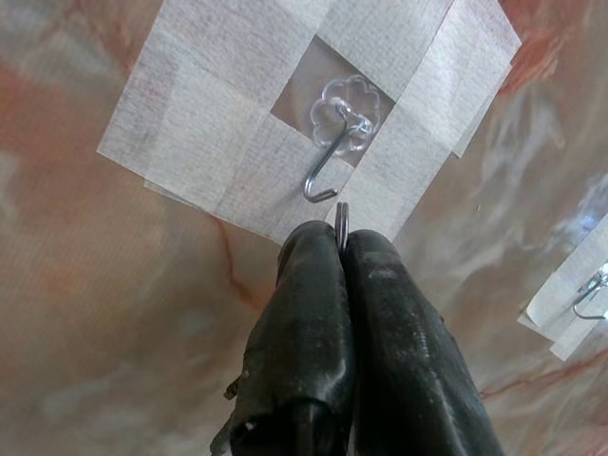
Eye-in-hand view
Input: Which of the two, the spot at pixel (116, 303) or the spot at pixel (190, 427), is further from the camera?
Output: spot at pixel (190, 427)
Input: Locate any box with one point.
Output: not in view
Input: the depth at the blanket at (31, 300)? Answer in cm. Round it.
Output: not visible
Input: Locate a small metal hook and estimate the distance from the camera (cm).
Output: (332, 143), 11 centimetres
